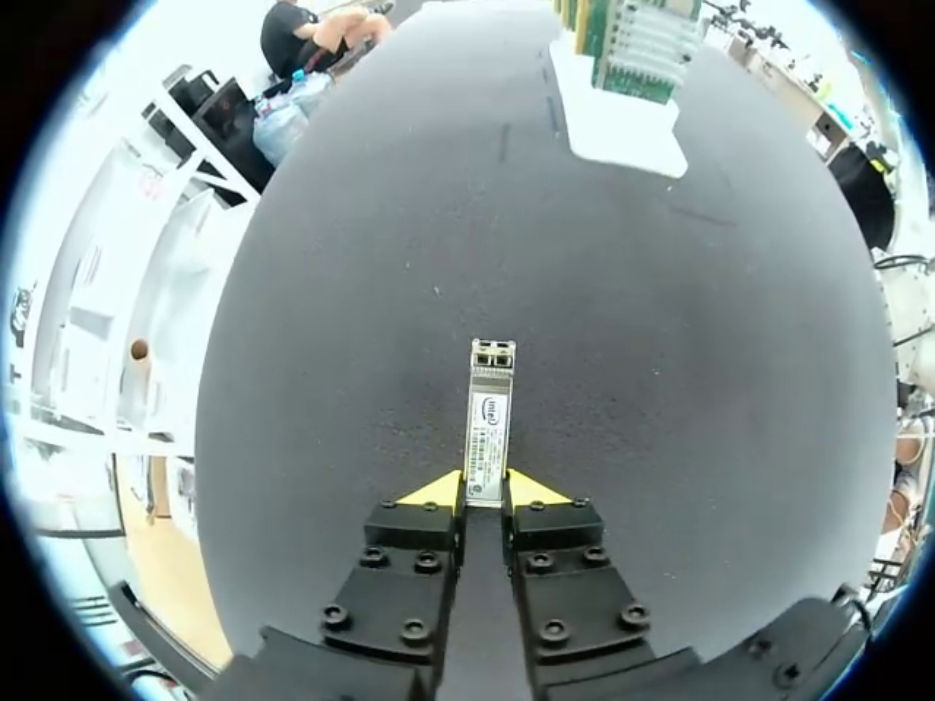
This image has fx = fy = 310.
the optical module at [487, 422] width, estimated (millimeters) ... 14
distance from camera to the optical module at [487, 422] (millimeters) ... 102
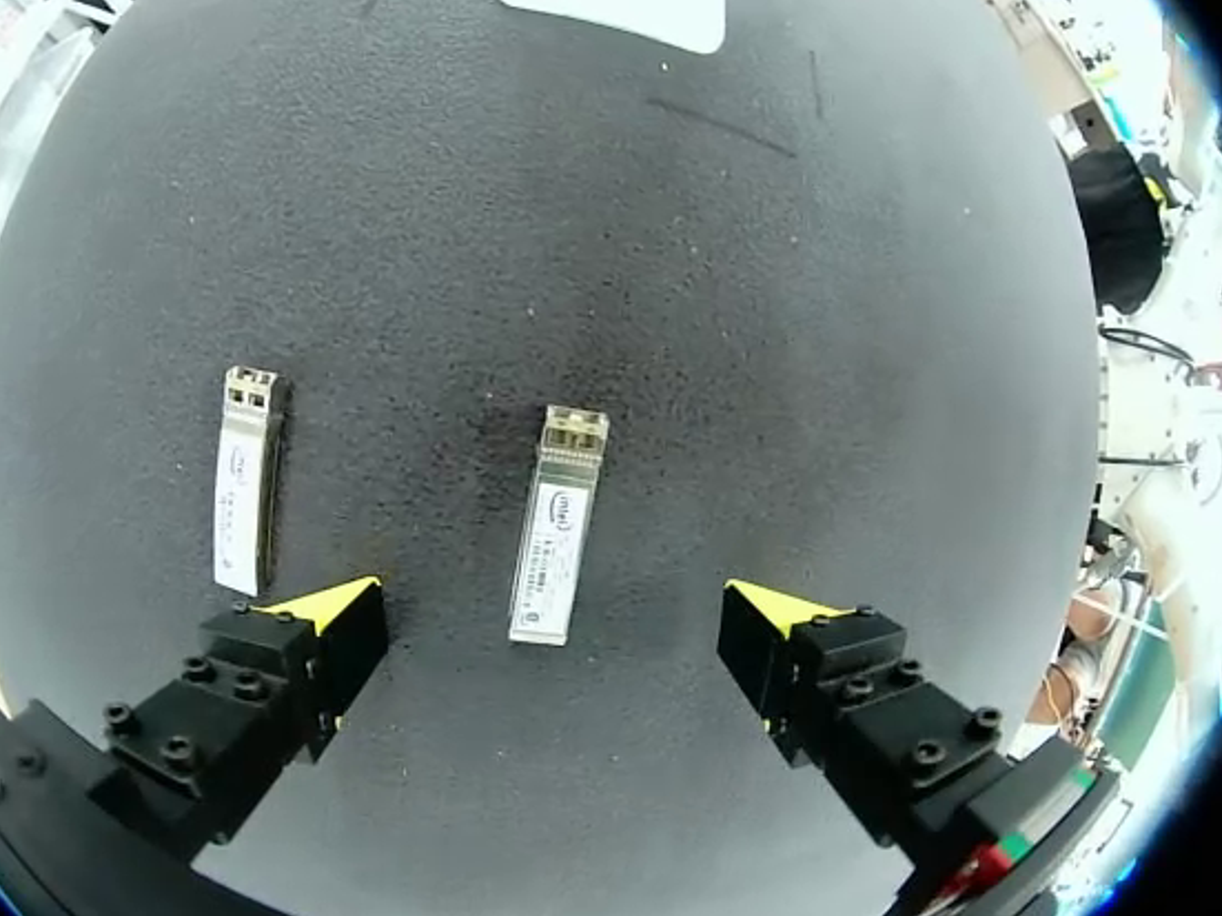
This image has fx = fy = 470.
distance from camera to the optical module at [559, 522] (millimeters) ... 104
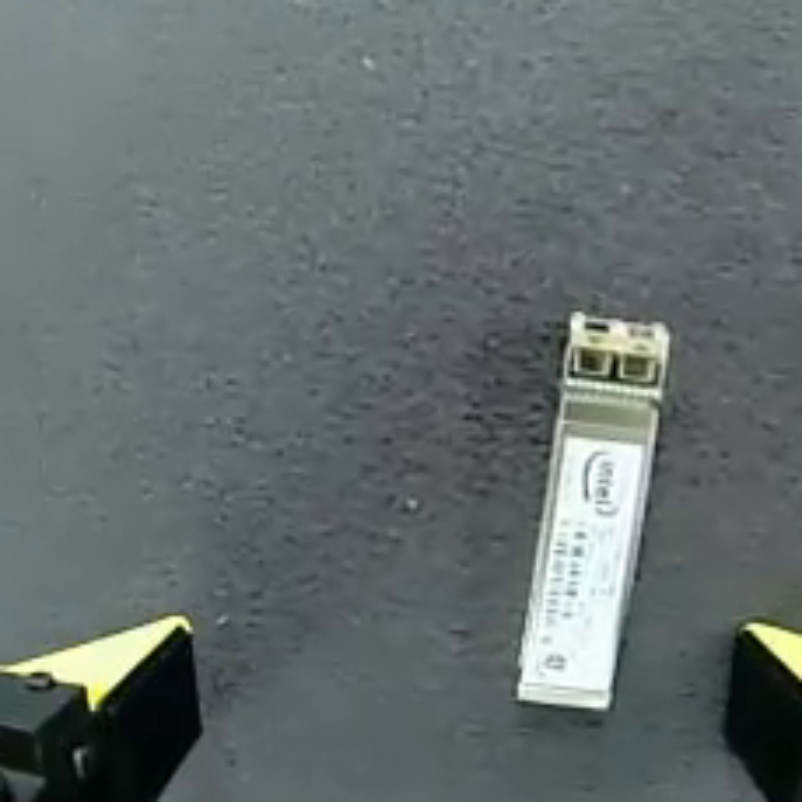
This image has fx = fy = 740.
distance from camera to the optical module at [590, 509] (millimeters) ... 100
